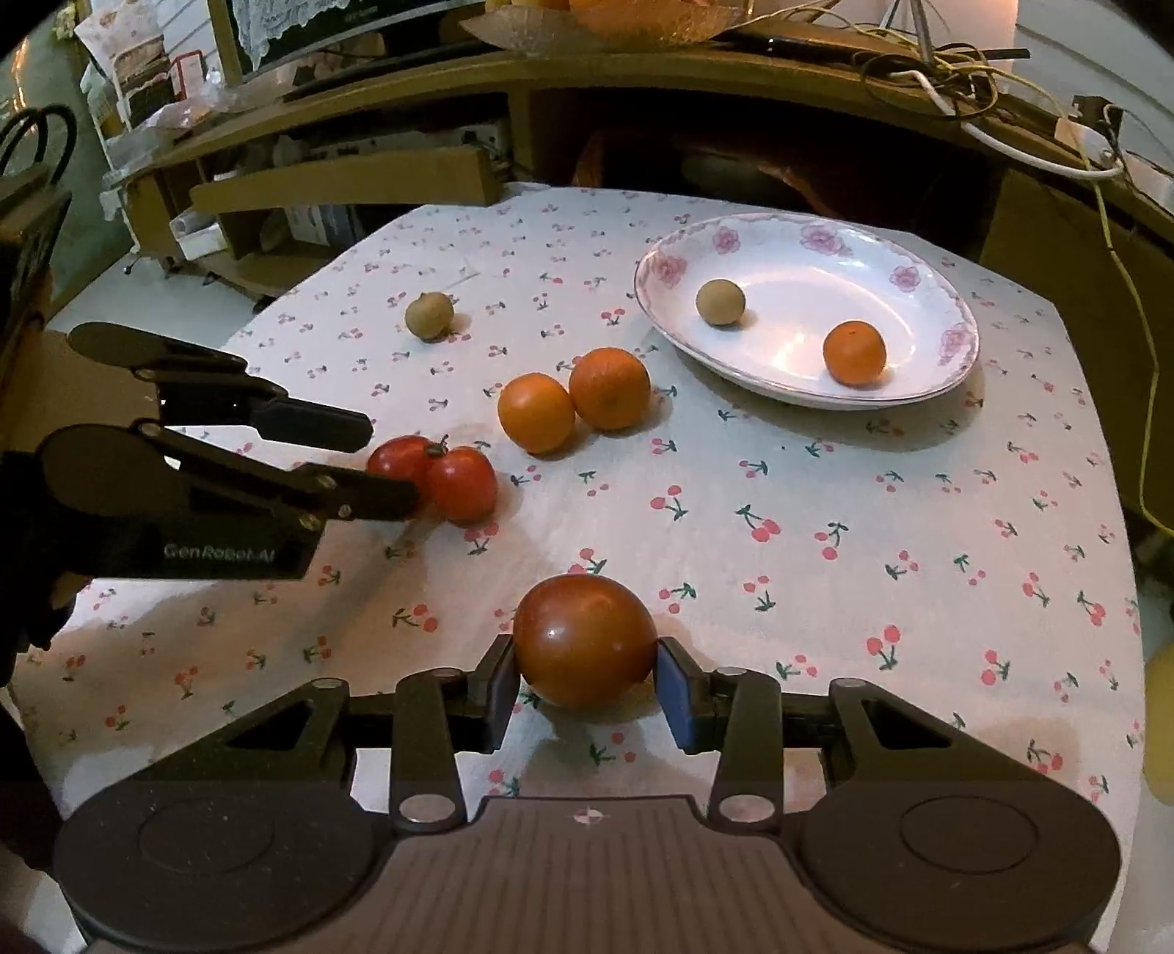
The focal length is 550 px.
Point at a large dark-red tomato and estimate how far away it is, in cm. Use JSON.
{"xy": [582, 638], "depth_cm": 12.2}
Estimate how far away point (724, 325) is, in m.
0.260
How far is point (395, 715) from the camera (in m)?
0.079
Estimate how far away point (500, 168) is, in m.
0.424
